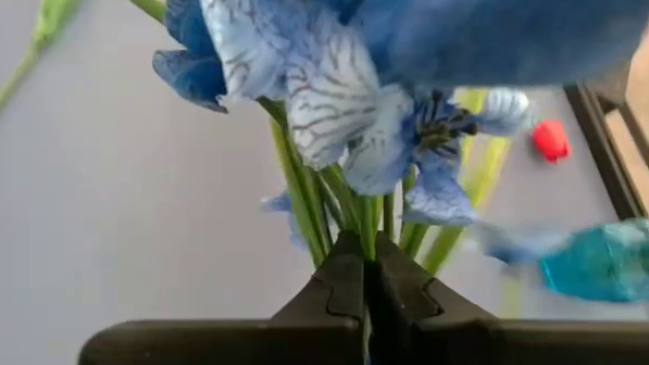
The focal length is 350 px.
(1) Give the depth of the spot at pixel 9,336 relative to the camera. Reply in plain English.
Solution: 27 centimetres or so.
(2) How far is the spot at pixel 59,228 from where the picture was taken? Reply in plain English.
Solution: Depth: 31 centimetres.
(3) i need the depth for the spot at pixel 561,146
Reply in plain English.
Solution: Close to 40 centimetres.
(4) Of the spot at pixel 354,153 and the spot at pixel 87,302, which one is farther from the camera? Reply in plain English.
Solution: I'd go with the spot at pixel 87,302.
(5) Checking: how far is the spot at pixel 259,110 from my camera right now? Reply in plain English.
Solution: It's about 38 centimetres away.
